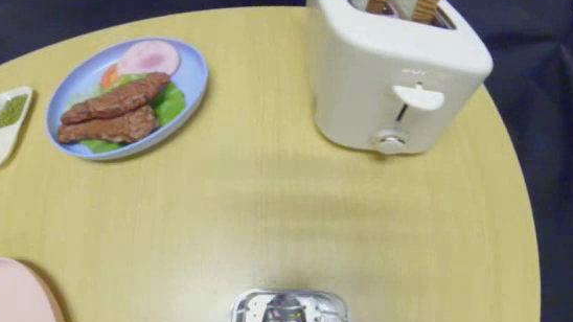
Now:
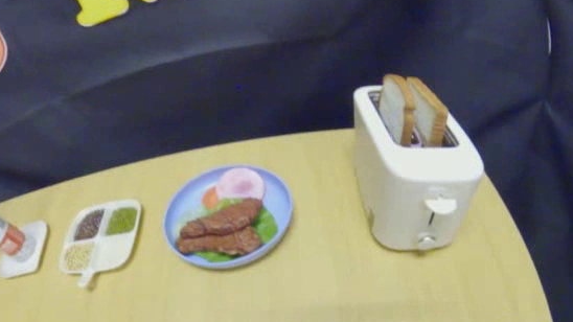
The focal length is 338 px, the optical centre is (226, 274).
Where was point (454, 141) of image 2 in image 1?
[448, 24]
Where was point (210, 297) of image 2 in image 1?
[92, 196]
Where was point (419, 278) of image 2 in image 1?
[375, 189]
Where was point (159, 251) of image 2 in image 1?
[42, 142]
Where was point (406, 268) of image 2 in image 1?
[357, 172]
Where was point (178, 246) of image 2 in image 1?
[59, 134]
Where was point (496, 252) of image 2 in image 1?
[478, 173]
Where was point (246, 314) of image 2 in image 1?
[132, 217]
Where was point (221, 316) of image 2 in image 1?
[102, 220]
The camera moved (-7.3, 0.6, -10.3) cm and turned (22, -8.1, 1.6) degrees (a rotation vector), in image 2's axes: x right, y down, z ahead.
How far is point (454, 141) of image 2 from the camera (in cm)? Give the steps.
In image 1: (448, 24)
Lens distortion: too large to triangulate
Estimated depth ~ 30.5 cm
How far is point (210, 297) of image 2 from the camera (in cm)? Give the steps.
In image 1: (92, 196)
Lens distortion: too large to triangulate
Estimated depth ~ 46.7 cm
